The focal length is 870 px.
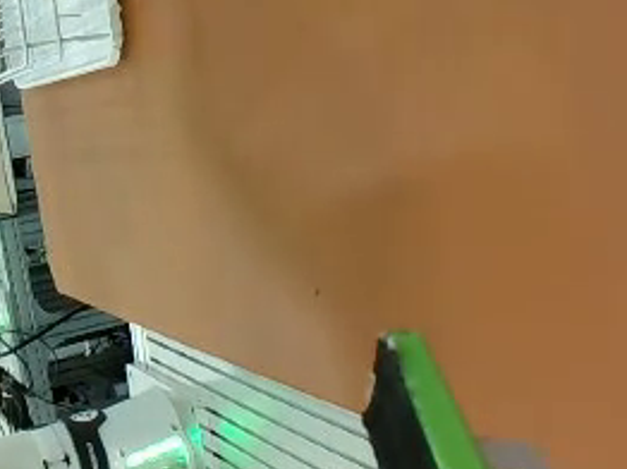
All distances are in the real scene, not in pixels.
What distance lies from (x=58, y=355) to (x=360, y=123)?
67.47 inches

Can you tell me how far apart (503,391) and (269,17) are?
314 mm

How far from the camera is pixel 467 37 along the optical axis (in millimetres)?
445

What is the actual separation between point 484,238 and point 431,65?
99 mm

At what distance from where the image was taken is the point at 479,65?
441 mm

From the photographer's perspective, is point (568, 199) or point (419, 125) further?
point (419, 125)

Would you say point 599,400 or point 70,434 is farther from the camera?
point 70,434

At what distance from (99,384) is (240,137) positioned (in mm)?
1629

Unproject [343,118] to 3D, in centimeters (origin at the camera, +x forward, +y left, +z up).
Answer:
(55.8, -2.0, 7.4)

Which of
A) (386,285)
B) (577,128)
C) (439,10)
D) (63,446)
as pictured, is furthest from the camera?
(63,446)

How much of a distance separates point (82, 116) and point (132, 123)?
18.5 cm

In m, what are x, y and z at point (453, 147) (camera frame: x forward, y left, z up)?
(0.474, -0.078, 0.047)

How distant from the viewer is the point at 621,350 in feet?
1.297

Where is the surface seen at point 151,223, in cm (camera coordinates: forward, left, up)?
(89.6, 16.8, 1.1)

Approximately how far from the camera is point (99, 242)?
1067 millimetres

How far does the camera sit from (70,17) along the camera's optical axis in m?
0.831

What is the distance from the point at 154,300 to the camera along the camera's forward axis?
0.927 m

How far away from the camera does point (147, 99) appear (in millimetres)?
844

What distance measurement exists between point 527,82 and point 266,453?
0.618m

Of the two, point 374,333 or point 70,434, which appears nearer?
point 374,333

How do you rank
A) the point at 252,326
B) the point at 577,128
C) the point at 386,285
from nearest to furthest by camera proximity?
1. the point at 577,128
2. the point at 386,285
3. the point at 252,326

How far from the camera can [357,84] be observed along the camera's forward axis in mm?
538

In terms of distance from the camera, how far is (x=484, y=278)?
1.542 ft
